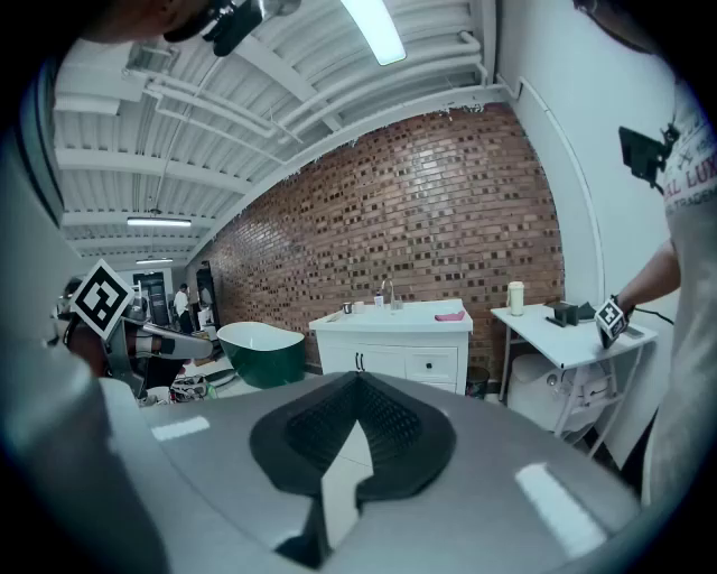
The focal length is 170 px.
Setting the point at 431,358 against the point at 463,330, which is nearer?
the point at 463,330

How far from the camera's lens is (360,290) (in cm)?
151.6

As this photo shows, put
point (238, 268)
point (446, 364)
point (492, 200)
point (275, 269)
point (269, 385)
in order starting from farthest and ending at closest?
point (238, 268), point (275, 269), point (269, 385), point (492, 200), point (446, 364)

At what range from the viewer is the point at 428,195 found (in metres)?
1.181

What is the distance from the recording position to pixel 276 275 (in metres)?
1.990

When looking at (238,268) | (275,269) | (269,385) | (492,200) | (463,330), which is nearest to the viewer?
(463,330)

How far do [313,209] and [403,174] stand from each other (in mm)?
960

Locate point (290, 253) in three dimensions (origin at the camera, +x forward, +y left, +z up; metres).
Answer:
(1.841, 0.803, 0.385)

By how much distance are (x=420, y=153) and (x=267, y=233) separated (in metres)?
1.965

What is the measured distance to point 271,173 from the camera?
2.066 meters

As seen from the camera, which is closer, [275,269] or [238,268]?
[275,269]

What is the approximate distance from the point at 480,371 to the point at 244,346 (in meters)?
2.135

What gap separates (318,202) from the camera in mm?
1613

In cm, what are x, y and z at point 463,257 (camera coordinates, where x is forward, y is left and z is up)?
(113.0, -75.5, 22.3)

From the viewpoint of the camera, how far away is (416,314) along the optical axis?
109.6cm

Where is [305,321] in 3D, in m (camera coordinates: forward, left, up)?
(1.848, 0.629, -0.383)

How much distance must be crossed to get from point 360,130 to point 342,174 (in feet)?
1.591

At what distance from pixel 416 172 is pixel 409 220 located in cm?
41.9

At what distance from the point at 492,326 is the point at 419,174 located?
4.349 ft

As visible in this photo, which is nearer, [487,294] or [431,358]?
[431,358]

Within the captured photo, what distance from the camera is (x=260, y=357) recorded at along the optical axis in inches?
56.59

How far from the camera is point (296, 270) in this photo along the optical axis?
183.0cm

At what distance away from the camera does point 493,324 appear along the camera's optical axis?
1.074m
